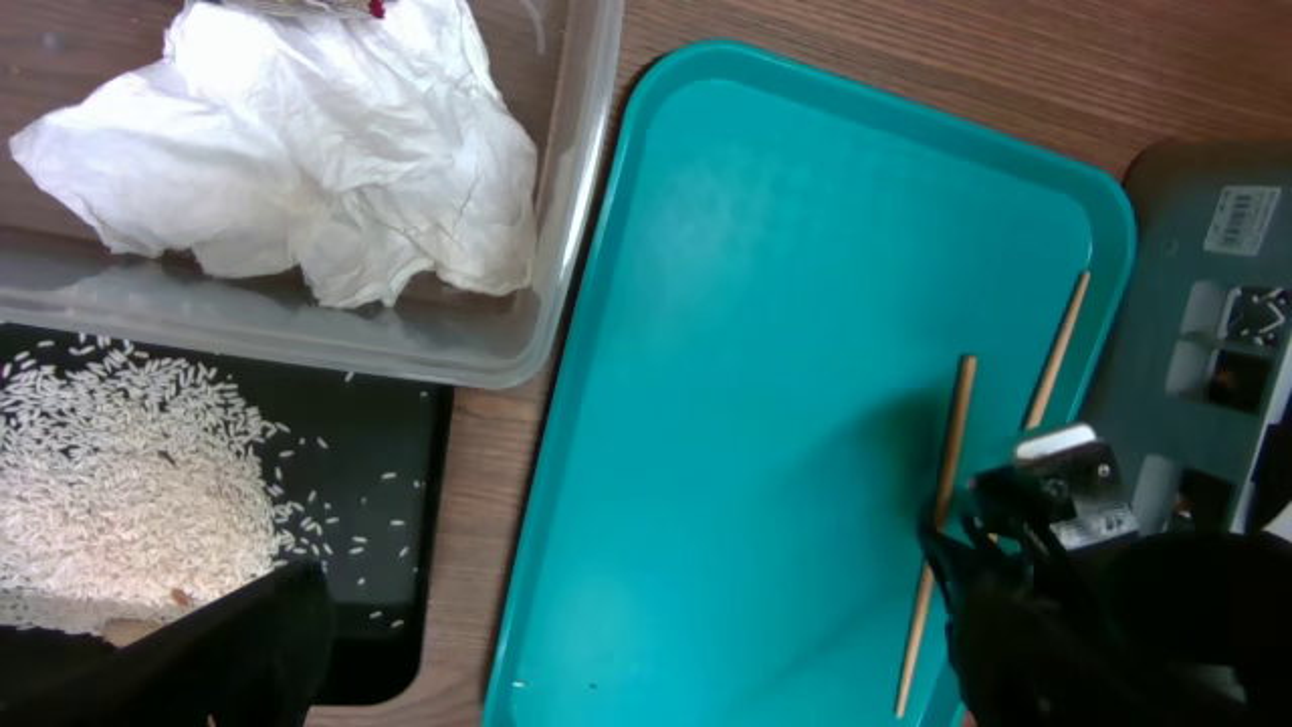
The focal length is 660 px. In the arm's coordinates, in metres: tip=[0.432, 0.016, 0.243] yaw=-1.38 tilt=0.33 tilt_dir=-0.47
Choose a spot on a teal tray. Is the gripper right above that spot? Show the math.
Teal tray: at (844, 241)
Spot straight below the gripper: (545, 339)
Error right in the picture: about 0.160 m
Error up in the picture: about 0.051 m
Picture right, in the arm's axes = (cos(yaw), sin(yaw)) = (cos(-1.38), sin(-1.38)) = (0.190, -0.982)
Picture up, in the arm's axes = (-sin(yaw), cos(yaw)) = (0.982, 0.190)
Move = error right * picture right + error up * picture up = 0.160 * (0.190, -0.982) + 0.051 * (0.982, 0.190) = (0.080, -0.147) m
New position = tip + move = (0.432, 0.016) + (0.080, -0.147) = (0.512, -0.131) m
Length of the move = sqrt(0.080^2 + (-0.147)^2) = 0.167 m
Lined up (within 0.02 m)? 0.167 >= 0.02, so no
